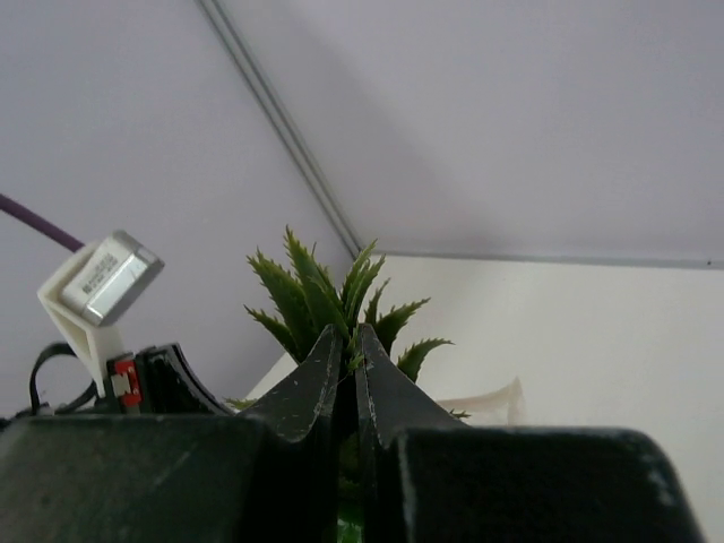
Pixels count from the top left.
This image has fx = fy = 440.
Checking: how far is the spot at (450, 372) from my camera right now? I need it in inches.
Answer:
22.7
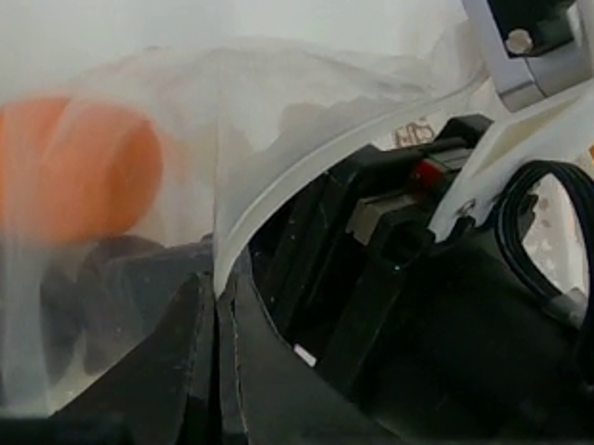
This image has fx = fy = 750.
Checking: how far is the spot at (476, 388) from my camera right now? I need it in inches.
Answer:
7.0
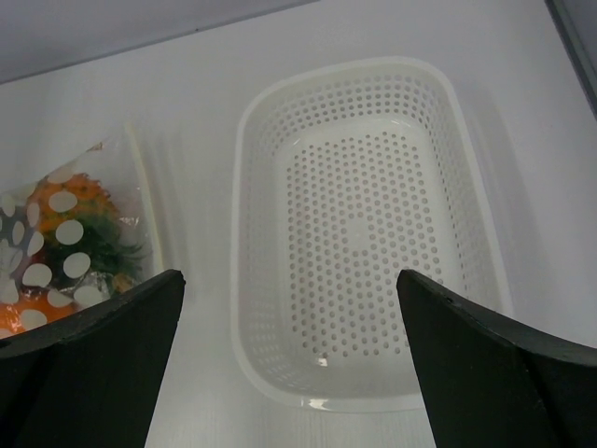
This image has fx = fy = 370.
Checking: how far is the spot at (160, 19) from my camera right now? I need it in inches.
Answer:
25.4
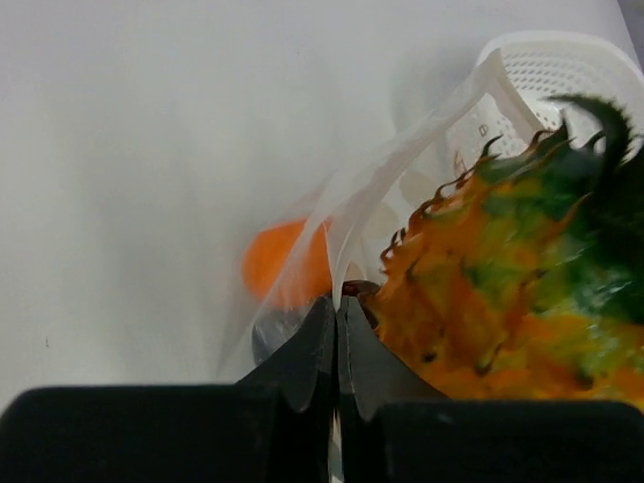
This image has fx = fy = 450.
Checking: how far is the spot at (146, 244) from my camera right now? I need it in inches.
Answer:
13.6
